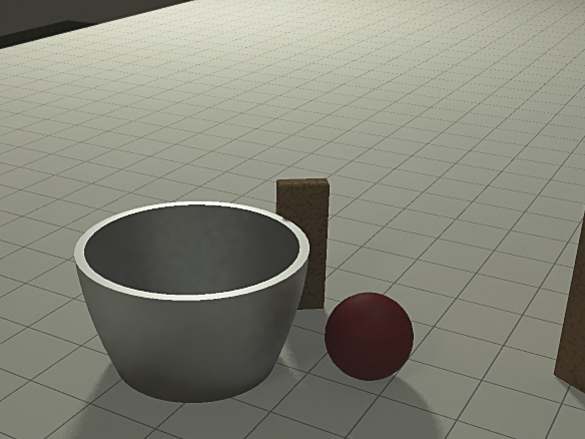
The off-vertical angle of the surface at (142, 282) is 16°.
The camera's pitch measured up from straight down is 67°.
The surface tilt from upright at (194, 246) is 11°.
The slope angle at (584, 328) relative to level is 90°.
